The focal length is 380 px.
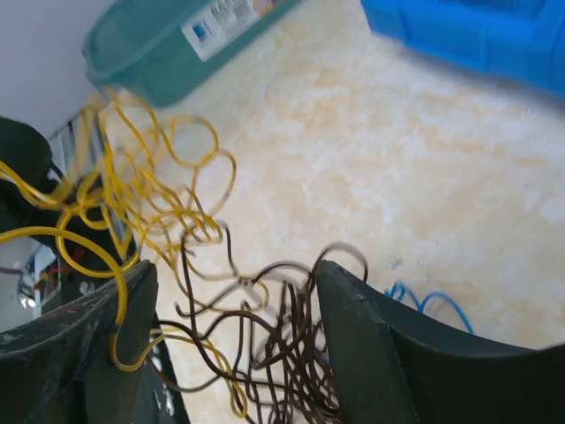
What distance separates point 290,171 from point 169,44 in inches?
8.40

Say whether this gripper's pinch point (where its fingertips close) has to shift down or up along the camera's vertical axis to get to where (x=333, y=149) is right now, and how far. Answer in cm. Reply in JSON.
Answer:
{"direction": "up", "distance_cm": 7.1}

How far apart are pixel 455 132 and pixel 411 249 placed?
0.09 meters

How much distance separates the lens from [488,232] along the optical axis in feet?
0.73

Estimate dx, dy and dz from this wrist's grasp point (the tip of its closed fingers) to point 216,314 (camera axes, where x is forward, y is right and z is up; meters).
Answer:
(0.128, -0.031, -0.053)

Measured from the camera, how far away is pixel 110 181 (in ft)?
1.46

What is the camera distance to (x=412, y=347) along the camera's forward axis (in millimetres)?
70

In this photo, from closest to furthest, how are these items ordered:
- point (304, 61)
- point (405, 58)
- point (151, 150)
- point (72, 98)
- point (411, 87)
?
point (411, 87) → point (405, 58) → point (304, 61) → point (151, 150) → point (72, 98)

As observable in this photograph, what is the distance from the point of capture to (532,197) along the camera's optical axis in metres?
0.22

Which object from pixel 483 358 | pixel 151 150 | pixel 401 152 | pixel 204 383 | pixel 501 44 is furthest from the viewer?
pixel 151 150

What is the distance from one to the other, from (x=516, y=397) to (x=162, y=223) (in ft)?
1.12

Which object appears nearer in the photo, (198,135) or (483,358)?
(483,358)

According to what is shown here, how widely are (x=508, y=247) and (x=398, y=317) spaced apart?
0.506 ft

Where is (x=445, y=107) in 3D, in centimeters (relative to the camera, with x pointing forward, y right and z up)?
(28.1, 11.5, 7.4)

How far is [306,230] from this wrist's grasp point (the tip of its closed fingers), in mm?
136

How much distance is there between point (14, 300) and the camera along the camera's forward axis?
0.40 metres

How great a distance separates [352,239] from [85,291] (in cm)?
25.5

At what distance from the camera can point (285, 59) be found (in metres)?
0.41

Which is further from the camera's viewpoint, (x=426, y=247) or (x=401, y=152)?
(x=401, y=152)

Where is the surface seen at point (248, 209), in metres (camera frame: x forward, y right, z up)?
(0.317, -0.029, 0.002)

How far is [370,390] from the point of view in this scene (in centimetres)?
9.1

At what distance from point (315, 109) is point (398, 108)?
0.07 m

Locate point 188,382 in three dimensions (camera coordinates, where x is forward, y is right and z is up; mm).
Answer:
(256, -65, -117)

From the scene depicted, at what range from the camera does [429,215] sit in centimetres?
24.3

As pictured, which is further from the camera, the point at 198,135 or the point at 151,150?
the point at 151,150

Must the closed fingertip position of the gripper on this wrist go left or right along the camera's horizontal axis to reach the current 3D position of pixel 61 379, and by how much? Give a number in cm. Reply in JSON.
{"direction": "left", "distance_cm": 2.3}

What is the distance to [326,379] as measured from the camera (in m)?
0.22
